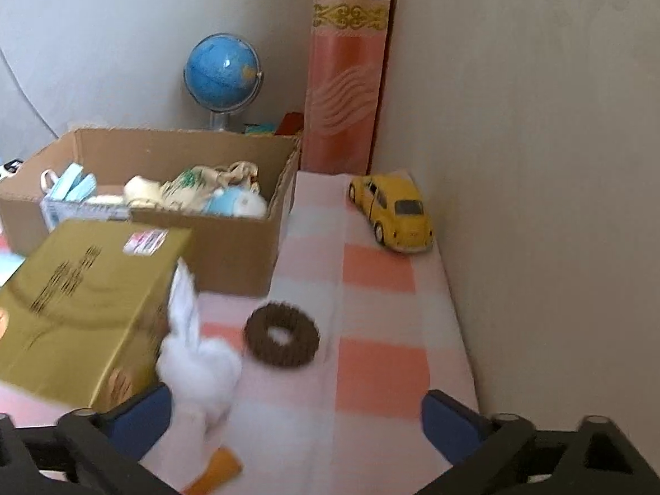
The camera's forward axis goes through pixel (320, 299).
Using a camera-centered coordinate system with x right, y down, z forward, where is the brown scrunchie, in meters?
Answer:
(-0.011, 0.023, 0.248)
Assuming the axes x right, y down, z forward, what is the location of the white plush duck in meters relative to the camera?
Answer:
(-0.048, 0.033, 0.195)
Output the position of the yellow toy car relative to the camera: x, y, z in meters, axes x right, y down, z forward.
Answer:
(0.075, -0.066, 0.331)
